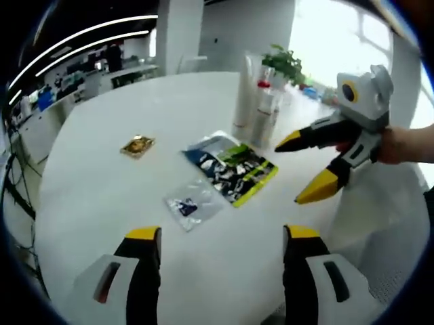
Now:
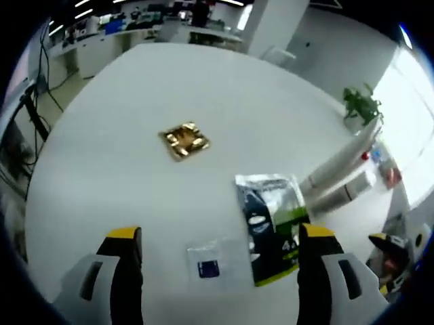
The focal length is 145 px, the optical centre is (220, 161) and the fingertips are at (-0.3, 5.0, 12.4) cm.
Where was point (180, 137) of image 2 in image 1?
[134, 146]
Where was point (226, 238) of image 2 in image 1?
[190, 182]
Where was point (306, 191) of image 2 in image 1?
[237, 134]
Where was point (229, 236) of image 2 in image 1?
[191, 180]
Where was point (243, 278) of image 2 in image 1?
[220, 204]
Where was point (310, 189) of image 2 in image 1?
[239, 130]
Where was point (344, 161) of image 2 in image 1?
[246, 94]
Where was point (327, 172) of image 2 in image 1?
[242, 109]
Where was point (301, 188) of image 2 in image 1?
[233, 135]
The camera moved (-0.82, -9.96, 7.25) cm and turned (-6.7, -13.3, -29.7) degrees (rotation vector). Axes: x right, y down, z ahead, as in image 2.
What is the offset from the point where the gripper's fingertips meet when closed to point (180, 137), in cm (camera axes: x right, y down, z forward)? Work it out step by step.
In image 1: (134, 146)
Lens distortion: too large to triangulate
Depth ≈ 22.2 cm
Right of the camera ≈ -6.4 cm
Down from the camera ≈ -3.8 cm
Offset = (right, down, depth) - fingertips = (-6.4, -3.8, 22.2) - (-0.3, 5.0, 12.4) = (-6.1, -8.8, 9.8) cm
Between the fingers? no
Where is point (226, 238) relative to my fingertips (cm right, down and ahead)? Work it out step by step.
In image 1: (190, 182)
Lens distortion: too large to triangulate
Depth ≈ 15.6 cm
Right of the camera ≈ 0.8 cm
Down from the camera ≈ 9.3 cm
Offset = (right, down, depth) - fingertips = (0.8, 9.3, 15.6) - (-0.3, 5.0, 12.4) = (1.1, 4.3, 3.2) cm
Between the fingers? no
